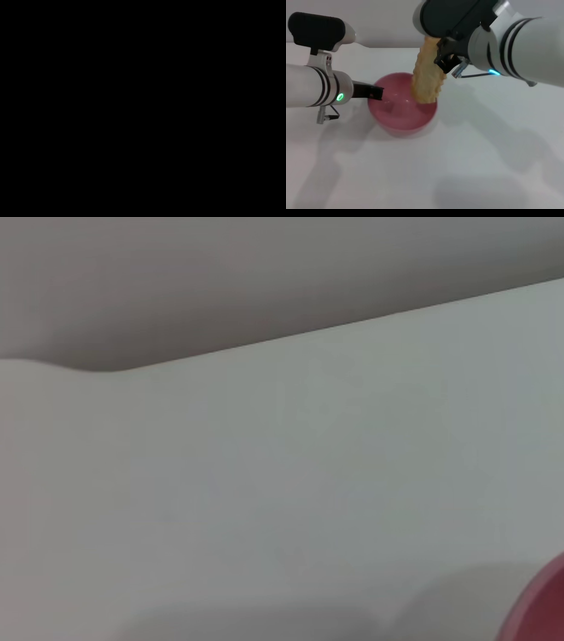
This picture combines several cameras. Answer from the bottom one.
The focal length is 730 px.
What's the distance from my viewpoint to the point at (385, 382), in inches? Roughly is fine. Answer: 15 in.
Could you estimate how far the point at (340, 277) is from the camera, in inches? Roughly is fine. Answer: About 16 in from the camera.
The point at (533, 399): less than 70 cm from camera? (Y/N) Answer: Y.
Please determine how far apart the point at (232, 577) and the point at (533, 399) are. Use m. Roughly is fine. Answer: Somewhere around 0.18 m.
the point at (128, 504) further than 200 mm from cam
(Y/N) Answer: Y.
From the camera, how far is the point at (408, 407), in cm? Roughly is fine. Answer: I'd estimate 37 cm.
